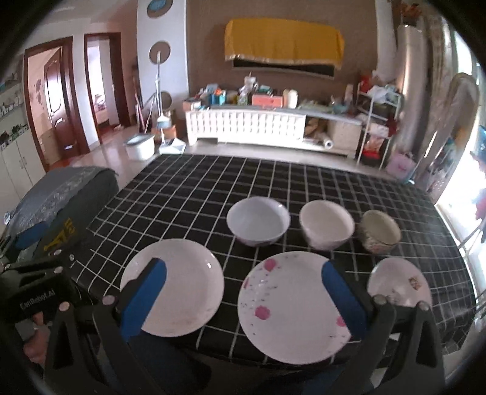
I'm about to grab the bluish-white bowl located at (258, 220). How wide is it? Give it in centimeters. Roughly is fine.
That'd be about 11cm.
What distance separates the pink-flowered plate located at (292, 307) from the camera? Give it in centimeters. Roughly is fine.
Around 24cm.
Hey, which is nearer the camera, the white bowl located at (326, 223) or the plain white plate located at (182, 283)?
The plain white plate is nearer.
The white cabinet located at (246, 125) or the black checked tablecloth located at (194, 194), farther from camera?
That would be the white cabinet.
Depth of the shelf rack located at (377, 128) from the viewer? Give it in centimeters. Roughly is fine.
About 125cm.
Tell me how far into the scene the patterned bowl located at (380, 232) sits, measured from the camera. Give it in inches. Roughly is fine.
Roughly 12in from the viewpoint.
